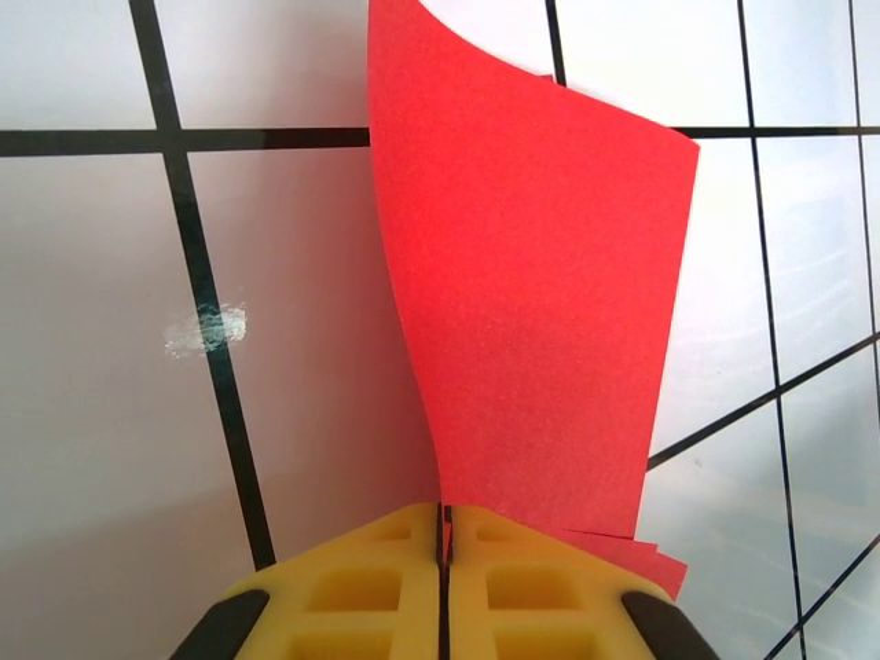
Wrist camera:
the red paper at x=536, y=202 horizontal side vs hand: right
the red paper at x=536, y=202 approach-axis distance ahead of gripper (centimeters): 6.9
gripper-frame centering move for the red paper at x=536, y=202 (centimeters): 2.3 right and 4.1 up
